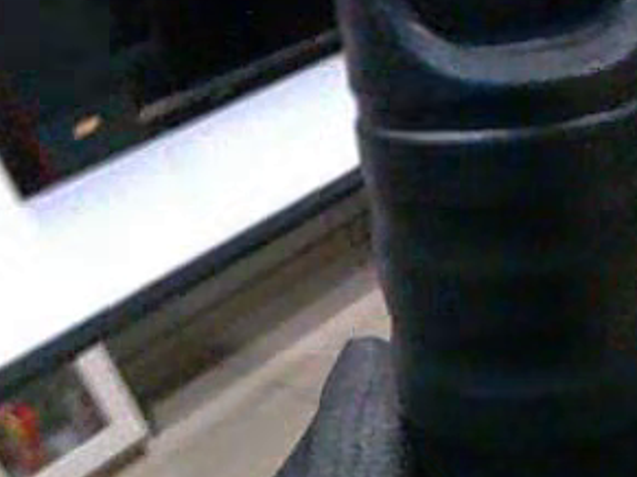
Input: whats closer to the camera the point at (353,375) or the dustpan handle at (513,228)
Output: The dustpan handle at (513,228)
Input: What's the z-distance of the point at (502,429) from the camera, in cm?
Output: Approximately 6.7 cm
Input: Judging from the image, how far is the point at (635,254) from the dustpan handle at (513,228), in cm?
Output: Approximately 1.1 cm
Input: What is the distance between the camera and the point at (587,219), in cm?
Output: Approximately 6.1 cm
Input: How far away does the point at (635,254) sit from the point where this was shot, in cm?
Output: Approximately 6.4 cm
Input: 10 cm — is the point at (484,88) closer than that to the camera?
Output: Yes
